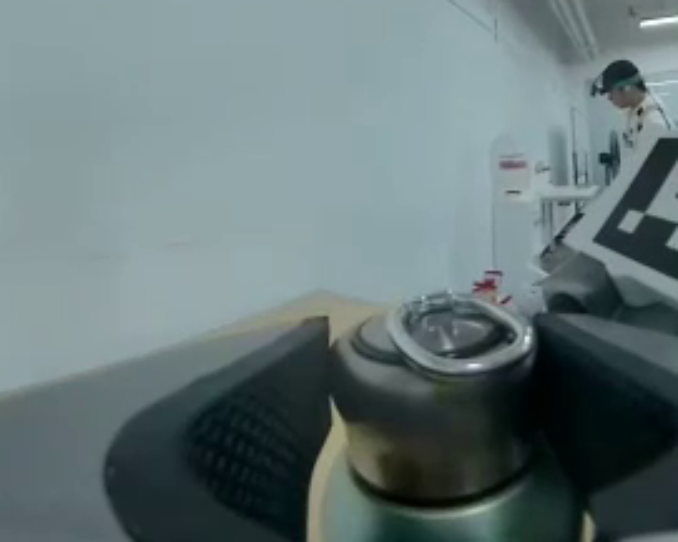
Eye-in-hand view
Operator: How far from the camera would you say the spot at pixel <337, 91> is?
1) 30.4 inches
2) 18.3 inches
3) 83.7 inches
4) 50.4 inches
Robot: 4)
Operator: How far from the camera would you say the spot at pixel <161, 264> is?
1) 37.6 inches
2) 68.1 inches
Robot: 1)
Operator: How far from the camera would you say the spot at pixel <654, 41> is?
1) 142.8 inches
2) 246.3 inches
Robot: 1)
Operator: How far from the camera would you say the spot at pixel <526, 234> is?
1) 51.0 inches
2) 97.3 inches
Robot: 2)
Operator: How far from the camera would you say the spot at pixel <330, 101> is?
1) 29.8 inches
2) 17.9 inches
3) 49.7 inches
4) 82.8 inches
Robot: 3)
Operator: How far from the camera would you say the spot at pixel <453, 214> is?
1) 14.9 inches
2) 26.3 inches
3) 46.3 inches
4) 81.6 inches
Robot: 4)
